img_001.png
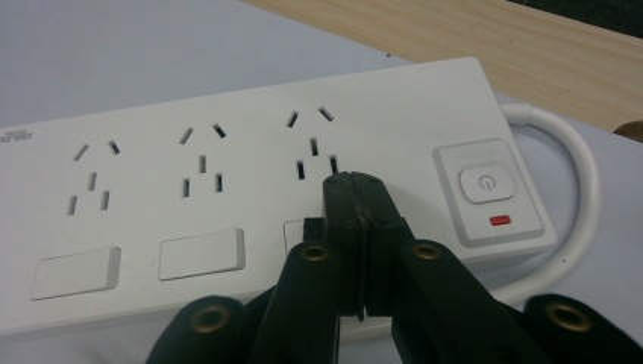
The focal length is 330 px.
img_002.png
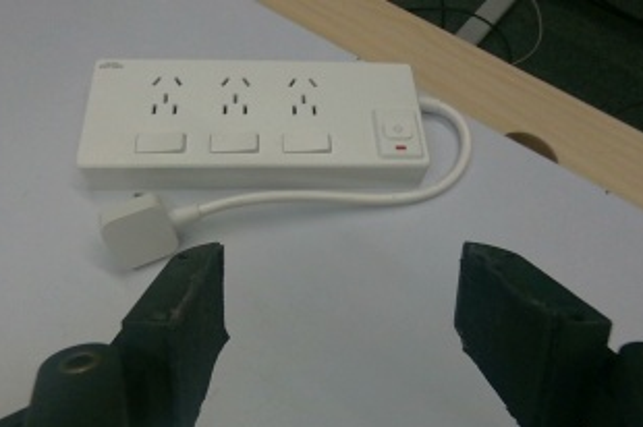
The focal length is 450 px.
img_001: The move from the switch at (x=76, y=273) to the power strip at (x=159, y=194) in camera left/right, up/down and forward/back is 2.3 cm right, 2.7 cm up and 1.2 cm forward.
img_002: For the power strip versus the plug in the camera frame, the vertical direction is up.
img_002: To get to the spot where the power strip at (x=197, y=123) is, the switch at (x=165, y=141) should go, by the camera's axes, 1.8 cm right, 1.4 cm up and 1.0 cm forward.
